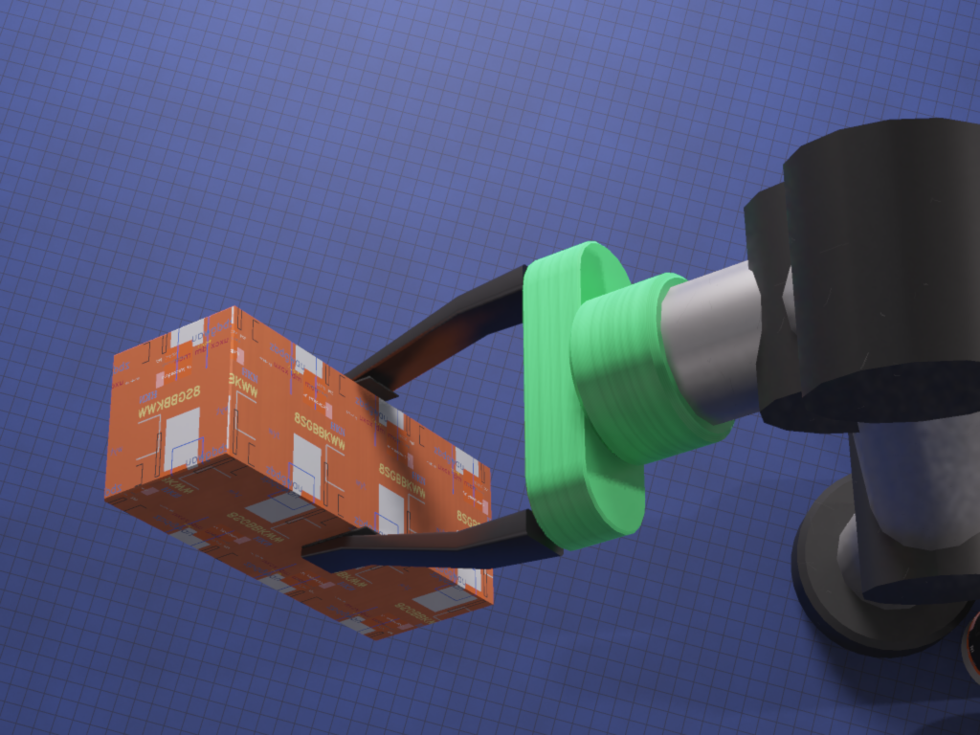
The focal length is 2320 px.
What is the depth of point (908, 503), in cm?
102.8
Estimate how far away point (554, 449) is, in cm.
95.0
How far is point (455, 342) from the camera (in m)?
1.05
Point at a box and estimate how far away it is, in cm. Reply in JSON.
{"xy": [288, 471], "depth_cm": 98.9}
